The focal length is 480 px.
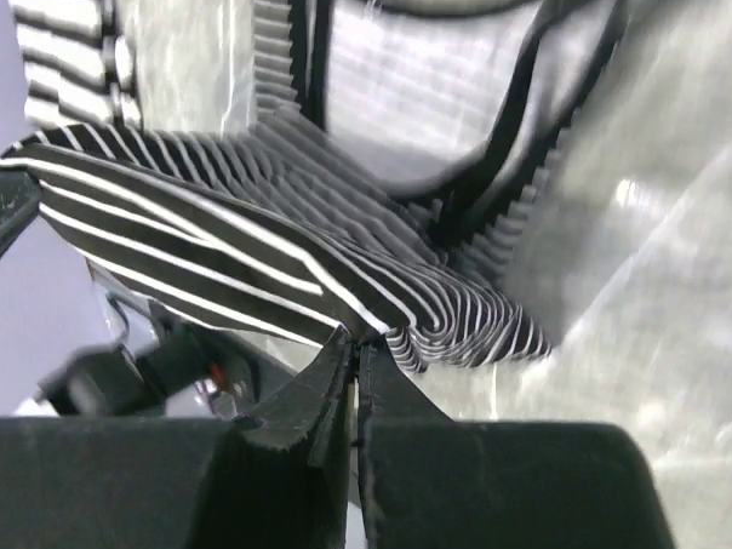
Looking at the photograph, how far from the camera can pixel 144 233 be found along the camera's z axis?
183mm

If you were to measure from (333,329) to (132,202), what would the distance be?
0.321ft

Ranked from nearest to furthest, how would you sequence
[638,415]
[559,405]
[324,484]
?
[324,484] → [638,415] → [559,405]

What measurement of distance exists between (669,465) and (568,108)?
0.18 m

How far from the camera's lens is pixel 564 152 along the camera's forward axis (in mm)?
209

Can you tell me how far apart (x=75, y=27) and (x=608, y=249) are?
1.581 ft

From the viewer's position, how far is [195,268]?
17.8 cm

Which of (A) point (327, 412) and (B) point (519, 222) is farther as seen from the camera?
(B) point (519, 222)

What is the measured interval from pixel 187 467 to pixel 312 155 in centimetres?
27.2

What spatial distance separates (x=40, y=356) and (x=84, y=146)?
64.8 cm

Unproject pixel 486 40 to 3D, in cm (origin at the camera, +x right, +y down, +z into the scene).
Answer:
(5.4, -10.6, 21.2)

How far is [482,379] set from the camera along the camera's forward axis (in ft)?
0.96

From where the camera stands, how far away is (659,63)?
0.17 m

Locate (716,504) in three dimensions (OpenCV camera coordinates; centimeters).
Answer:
(17.1, 11.2, 22.6)

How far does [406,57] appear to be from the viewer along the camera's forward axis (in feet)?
0.79

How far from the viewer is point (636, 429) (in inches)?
9.36

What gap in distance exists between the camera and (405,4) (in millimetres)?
231

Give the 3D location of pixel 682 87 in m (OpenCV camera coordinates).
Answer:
(0.118, -0.070, 0.172)

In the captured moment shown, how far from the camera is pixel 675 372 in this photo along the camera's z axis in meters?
0.21

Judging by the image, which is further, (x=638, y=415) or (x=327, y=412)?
(x=638, y=415)

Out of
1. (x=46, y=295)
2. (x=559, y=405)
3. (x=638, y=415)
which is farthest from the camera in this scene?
(x=46, y=295)

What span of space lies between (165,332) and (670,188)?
1.821ft

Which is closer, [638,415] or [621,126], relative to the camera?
[621,126]
